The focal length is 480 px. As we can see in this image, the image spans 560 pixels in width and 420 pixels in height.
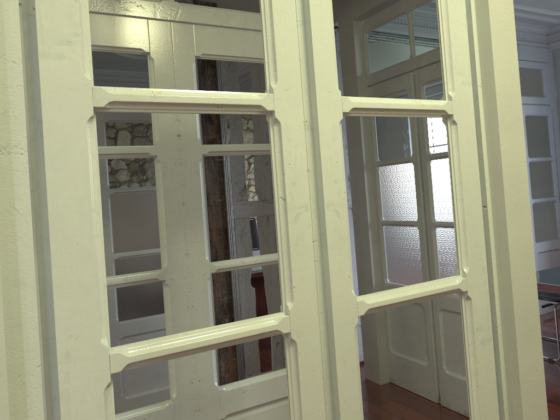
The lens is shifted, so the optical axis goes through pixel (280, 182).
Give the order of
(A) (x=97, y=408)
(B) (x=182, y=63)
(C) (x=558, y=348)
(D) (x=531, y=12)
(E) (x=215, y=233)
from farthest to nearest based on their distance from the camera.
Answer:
(D) (x=531, y=12) > (C) (x=558, y=348) > (E) (x=215, y=233) > (B) (x=182, y=63) > (A) (x=97, y=408)

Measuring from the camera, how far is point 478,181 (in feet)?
4.04

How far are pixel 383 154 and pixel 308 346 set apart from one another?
267 cm

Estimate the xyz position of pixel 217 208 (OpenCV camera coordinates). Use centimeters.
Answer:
(-44, 18, 342)

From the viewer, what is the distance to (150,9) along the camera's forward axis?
5.60 ft

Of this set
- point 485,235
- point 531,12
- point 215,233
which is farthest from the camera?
point 531,12

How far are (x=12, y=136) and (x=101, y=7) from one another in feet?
3.44

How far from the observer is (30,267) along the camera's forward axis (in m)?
0.74

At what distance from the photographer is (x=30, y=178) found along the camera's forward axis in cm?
151

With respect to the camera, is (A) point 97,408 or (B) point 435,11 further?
(B) point 435,11

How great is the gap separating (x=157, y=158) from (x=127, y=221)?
156cm

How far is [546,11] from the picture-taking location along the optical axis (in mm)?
4639

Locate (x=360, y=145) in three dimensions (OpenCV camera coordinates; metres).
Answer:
(0.59, -0.28, 3.56)

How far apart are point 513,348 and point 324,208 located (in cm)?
65

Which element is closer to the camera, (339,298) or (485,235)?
(339,298)

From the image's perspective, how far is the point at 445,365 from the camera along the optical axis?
3.08 m

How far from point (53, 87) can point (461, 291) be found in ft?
3.27

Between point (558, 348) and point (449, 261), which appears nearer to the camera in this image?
point (449, 261)

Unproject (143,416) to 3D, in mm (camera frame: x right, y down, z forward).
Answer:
(-460, 787, 1632)

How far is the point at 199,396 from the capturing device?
1.73 metres

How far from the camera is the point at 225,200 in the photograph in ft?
11.3

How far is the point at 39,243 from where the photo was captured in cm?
77

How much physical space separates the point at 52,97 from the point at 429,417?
9.81ft
